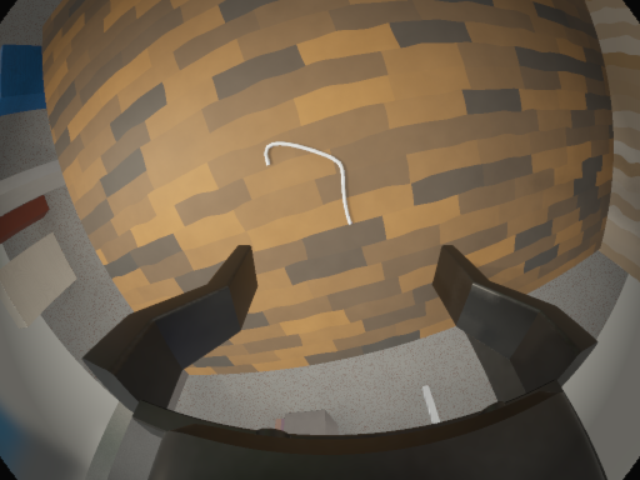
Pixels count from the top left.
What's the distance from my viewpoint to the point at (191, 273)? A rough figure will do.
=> Around 398 mm.
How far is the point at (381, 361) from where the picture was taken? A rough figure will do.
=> Around 1595 mm.
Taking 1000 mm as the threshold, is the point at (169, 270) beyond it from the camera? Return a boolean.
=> False
